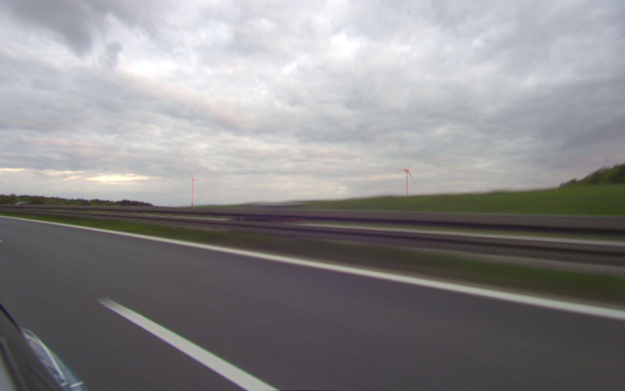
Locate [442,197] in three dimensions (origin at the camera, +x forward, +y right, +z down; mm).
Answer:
(25841, 10716, 282)

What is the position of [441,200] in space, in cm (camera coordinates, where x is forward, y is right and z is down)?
(2506, 1031, 43)

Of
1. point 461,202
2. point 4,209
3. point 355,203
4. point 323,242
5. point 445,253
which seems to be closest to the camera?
point 445,253

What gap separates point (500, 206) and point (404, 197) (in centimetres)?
851

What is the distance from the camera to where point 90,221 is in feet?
68.7

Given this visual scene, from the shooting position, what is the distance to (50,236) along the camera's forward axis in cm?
1387

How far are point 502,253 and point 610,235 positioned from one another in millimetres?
2313

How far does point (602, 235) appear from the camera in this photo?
613 centimetres

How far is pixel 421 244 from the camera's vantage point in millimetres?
6513

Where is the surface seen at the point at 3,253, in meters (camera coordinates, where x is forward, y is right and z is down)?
(9.49, -8.87, 1.67)

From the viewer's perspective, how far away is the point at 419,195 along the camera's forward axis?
29361mm

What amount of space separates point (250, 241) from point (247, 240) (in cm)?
33

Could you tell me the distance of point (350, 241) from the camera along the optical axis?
770cm

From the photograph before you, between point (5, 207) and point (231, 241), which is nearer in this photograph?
point (231, 241)

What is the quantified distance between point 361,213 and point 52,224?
2263 centimetres

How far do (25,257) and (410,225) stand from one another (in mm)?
10349

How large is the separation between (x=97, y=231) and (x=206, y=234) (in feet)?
21.4

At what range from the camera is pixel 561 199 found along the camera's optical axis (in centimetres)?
2007

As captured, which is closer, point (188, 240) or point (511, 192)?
point (188, 240)

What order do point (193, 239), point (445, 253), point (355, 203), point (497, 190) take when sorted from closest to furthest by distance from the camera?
point (445, 253) → point (193, 239) → point (497, 190) → point (355, 203)

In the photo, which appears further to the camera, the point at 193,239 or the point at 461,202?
the point at 461,202

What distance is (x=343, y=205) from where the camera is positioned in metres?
30.0

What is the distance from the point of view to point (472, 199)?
23.9 m
